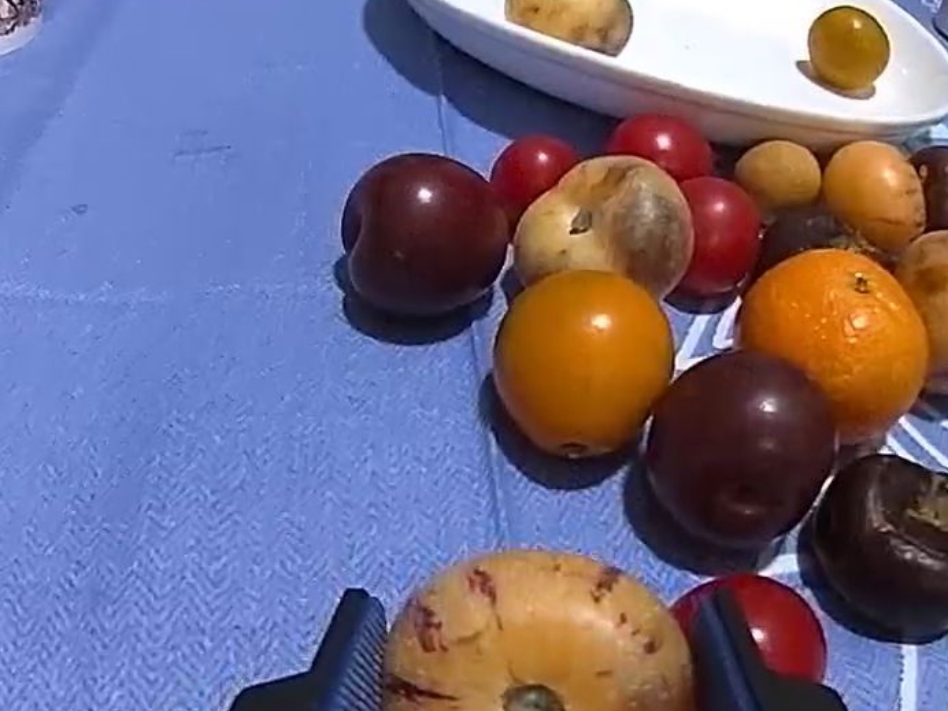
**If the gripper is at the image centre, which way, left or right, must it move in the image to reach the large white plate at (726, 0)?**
right

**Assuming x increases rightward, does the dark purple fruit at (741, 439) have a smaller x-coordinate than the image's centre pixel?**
no

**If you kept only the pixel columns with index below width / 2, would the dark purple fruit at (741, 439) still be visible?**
no

